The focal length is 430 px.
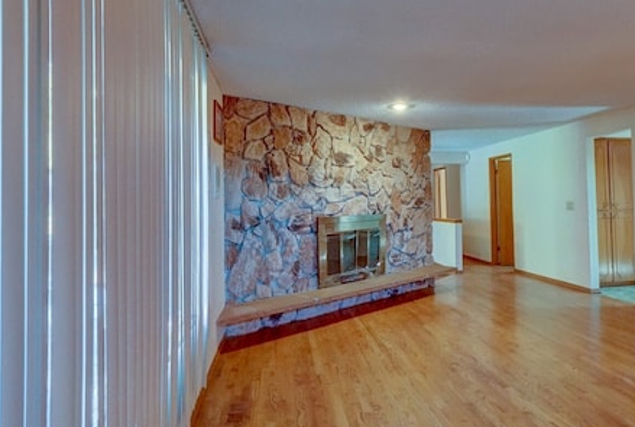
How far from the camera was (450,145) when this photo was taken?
23.7 ft

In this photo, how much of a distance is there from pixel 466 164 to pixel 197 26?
22.9 ft

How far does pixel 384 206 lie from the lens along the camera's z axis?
5.18 metres

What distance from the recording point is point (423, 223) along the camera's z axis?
5670 mm

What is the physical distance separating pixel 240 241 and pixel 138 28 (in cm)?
264

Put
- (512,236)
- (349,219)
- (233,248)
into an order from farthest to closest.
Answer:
(512,236) → (349,219) → (233,248)

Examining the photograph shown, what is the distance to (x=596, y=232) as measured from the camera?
5.07 meters

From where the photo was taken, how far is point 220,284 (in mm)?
3567

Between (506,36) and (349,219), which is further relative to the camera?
(349,219)

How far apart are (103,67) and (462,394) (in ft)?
8.15

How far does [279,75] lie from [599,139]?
4414mm

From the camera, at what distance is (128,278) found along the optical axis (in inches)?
53.0

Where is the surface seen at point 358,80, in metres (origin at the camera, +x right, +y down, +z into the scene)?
(0.33, -1.05, 3.32)

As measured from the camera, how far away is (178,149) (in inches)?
80.0

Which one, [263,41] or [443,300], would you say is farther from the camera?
[443,300]

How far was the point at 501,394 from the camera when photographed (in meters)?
2.52

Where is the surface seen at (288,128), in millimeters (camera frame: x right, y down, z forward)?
(-277, -855, 4264)

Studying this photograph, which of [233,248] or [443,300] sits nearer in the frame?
[233,248]

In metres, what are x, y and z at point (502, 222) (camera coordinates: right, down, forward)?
(3.30, 0.15, 7.39)

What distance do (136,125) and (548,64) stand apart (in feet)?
9.17

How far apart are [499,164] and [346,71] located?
5220 mm

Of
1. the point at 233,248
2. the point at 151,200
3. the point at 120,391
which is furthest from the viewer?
the point at 233,248

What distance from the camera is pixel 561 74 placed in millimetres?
3148
